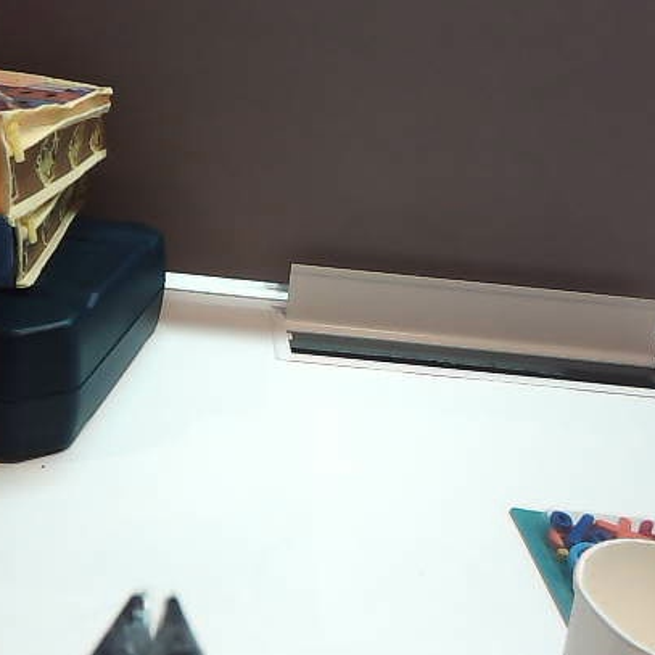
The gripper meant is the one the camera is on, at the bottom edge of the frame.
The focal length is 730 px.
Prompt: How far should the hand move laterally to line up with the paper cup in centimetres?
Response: right 14.4

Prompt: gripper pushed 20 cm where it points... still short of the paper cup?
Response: no

